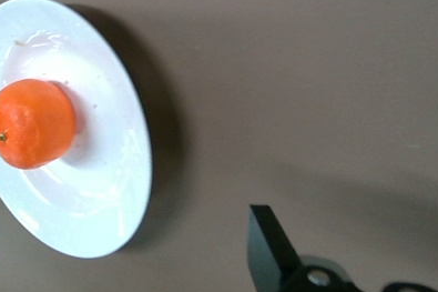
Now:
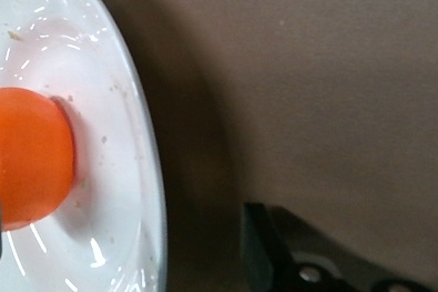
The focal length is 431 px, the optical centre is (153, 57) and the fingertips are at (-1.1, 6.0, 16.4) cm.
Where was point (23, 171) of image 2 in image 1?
[51, 131]
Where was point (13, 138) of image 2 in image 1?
[43, 112]
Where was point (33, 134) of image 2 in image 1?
[53, 109]
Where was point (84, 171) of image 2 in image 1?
[81, 125]
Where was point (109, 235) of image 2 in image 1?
[102, 161]
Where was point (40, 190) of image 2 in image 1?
[60, 140]
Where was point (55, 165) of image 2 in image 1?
[66, 125]
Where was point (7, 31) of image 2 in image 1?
[12, 40]
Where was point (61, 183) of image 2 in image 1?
[69, 135]
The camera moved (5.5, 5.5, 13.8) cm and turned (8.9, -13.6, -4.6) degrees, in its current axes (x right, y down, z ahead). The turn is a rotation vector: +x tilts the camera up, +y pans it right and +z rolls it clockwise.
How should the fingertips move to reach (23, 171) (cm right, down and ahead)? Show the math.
In image 1: (51, 131)
Lens distortion: small
Without the rotation = (51, 131) rotated by (-8.9, 13.6, 4.6) degrees = (145, 195)
Disparity in x = 145 - 23 = 122 px
Pixels from centre = 145 - 153 = -8 px
Depth = (focal length * move right - pixels from centre * move ahead) / disparity = (431 * 5.5 - (-8) * 13.8) / 122 = (2370.5 - (-110.4)) / 122 = 2480.9 / 122 = 20.3 cm
Right of the camera = (x - centre x) * depth / focal length = (23 - 153) * 20.3 / 431 = -6.1 cm
Down from the camera = (y - centre y) * depth / focal length = (171 - 57) * 20.3 / 431 = 5.4 cm
From the fingertips = (right, down, depth) - fingertips = (-6.1, 5.4, 20.3) - (-1.1, 6.0, 16.4) = (-5.0, -0.6, 3.9) cm
Would closing now pinch that exact spot? no
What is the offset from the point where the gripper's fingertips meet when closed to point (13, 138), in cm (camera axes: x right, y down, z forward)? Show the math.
In image 1: (43, 112)
Lens distortion: small
Without the rotation = (43, 112) rotated by (-8.9, 13.6, 4.6) degrees = (139, 174)
Disparity in x = 139 - 13 = 126 px
Pixels from centre = 139 - 153 = -14 px
Depth = (focal length * move right - pixels from centre * move ahead) / disparity = (431 * 5.5 - (-14) * 13.8) / 126 = (2370.5 - (-193.2)) / 126 = 2563.7 / 126 = 20.3 cm
Right of the camera = (x - centre x) * depth / focal length = (13 - 153) * 20.3 / 431 = -6.6 cm
Down from the camera = (y - centre y) * depth / focal length = (138 - 57) * 20.3 / 431 = 3.8 cm
From the fingertips = (right, down, depth) - fingertips = (-6.6, 3.8, 20.3) - (-1.1, 6.0, 16.4) = (-5.5, -2.2, 3.9) cm
Would closing now pinch that exact spot? no
